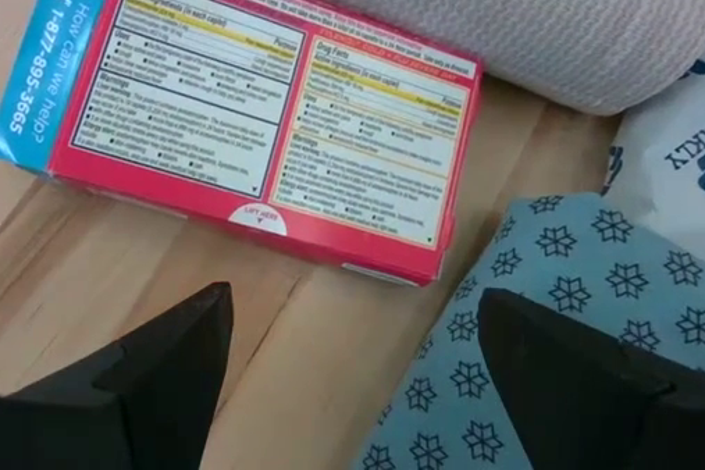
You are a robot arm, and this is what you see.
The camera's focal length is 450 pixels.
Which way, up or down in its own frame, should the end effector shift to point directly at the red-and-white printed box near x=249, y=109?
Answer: Up.
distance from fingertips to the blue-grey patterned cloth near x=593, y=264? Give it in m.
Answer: 0.069 metres.
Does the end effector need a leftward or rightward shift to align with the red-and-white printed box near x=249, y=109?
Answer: Left.
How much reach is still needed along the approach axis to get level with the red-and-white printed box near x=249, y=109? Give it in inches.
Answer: 1.6 inches.
